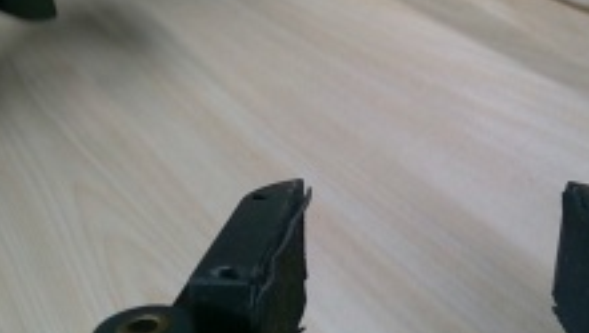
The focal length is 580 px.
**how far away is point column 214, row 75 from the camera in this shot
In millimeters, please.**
277

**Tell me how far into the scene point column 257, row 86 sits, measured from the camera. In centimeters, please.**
25.8

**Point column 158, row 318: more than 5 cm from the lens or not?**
Yes.

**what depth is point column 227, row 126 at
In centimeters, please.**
25.4

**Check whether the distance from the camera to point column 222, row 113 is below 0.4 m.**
Yes.

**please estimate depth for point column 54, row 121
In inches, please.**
12.8

